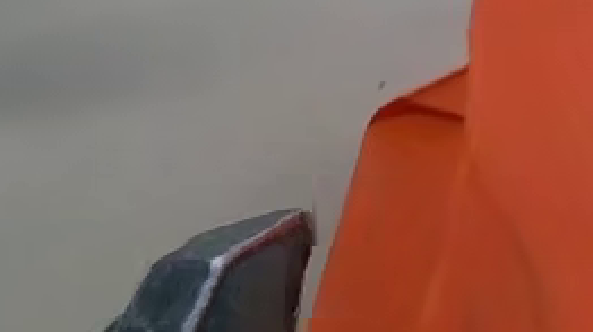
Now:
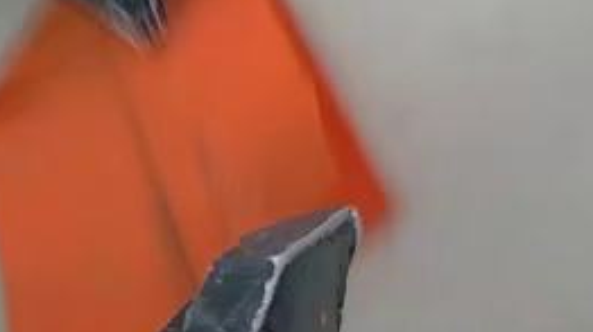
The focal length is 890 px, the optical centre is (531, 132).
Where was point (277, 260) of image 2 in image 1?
on the gripper
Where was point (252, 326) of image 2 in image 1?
on the gripper
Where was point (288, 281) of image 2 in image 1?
on the gripper
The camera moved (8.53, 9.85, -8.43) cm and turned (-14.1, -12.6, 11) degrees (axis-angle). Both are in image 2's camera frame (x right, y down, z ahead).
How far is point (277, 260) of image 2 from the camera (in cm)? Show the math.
In image 1: it moves with the camera, so can't triangulate
Depth ≈ 7.8 cm
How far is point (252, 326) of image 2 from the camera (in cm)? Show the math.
In image 1: it moves with the camera, so can't triangulate
Depth ≈ 6.9 cm
